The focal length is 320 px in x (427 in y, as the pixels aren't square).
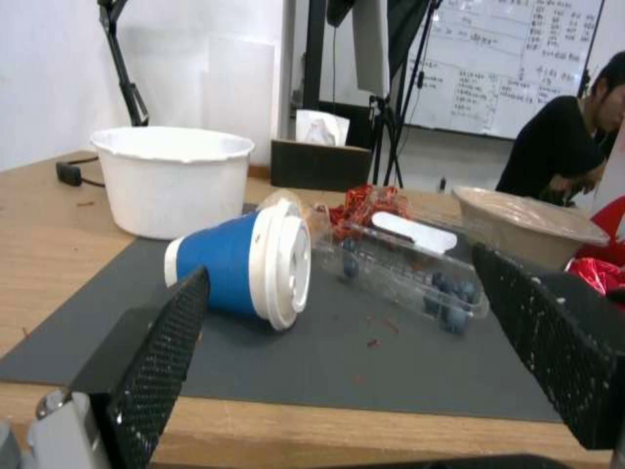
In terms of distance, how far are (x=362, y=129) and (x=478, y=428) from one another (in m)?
2.520

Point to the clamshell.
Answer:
(403, 268)

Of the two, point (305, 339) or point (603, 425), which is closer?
point (603, 425)

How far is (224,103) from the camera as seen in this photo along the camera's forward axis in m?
0.736

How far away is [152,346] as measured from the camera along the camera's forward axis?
3.16 inches

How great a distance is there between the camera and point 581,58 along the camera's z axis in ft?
8.027

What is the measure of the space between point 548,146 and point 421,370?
1.778 metres

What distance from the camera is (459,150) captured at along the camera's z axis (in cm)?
280.5

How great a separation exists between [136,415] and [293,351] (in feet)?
0.665

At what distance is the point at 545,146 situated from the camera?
160.2 centimetres

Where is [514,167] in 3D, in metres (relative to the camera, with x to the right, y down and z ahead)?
(1.134, -0.290, 1.755)

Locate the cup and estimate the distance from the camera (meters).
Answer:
(243, 271), 0.253 meters

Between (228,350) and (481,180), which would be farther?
(481,180)

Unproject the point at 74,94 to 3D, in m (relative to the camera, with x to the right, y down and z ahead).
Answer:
(-0.571, -0.257, 0.751)

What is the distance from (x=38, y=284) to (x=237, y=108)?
1.648ft

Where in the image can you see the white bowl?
(173, 176)

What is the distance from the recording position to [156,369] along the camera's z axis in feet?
0.269

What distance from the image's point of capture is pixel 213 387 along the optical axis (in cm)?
23.1

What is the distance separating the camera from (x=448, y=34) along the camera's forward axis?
2.367 meters
